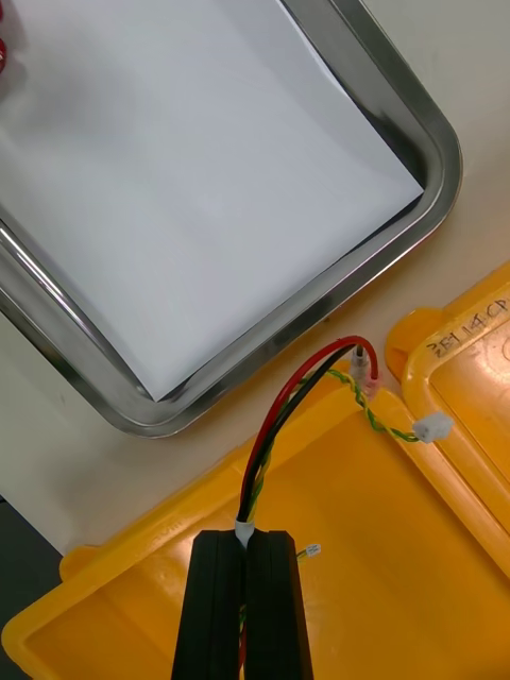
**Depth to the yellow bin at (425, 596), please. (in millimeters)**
316 millimeters.

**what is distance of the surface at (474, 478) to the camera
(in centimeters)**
22.0 centimeters.

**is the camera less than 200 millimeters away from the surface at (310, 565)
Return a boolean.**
False

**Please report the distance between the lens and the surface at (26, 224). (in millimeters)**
269 millimeters.

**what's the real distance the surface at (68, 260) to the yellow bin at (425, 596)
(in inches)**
14.0 inches.

